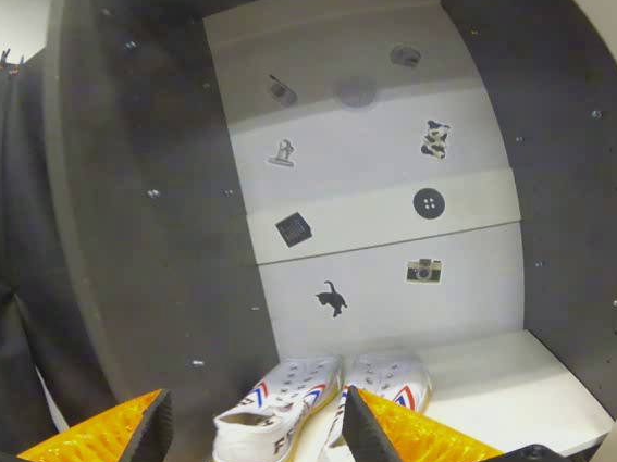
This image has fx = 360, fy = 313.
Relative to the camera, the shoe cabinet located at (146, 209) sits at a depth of 24 cm.
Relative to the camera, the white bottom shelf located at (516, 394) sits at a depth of 26 cm.
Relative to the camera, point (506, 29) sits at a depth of 27 cm.
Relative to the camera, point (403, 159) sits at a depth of 41 cm.
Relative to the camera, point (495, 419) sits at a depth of 23 cm.
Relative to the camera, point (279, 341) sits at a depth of 43 cm.
